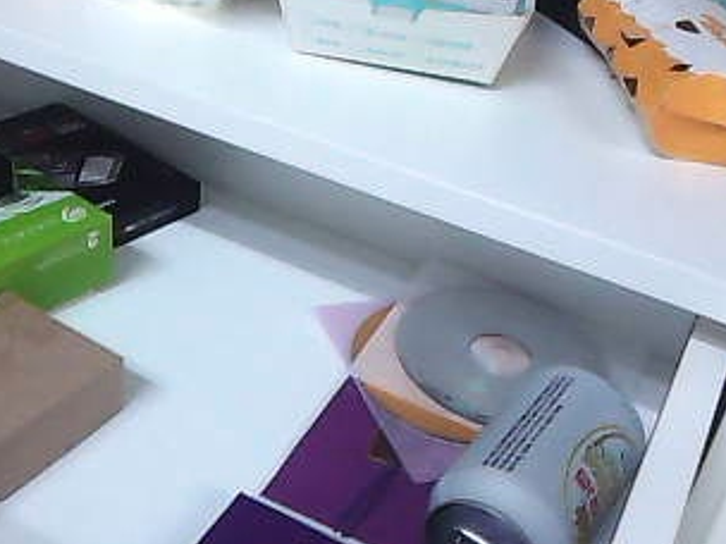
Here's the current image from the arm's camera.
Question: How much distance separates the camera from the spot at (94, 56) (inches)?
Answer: 20.3

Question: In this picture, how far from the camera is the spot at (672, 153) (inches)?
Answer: 20.0

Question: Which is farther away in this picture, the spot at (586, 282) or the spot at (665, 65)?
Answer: spot at (586, 282)

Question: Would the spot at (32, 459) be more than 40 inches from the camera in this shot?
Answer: No

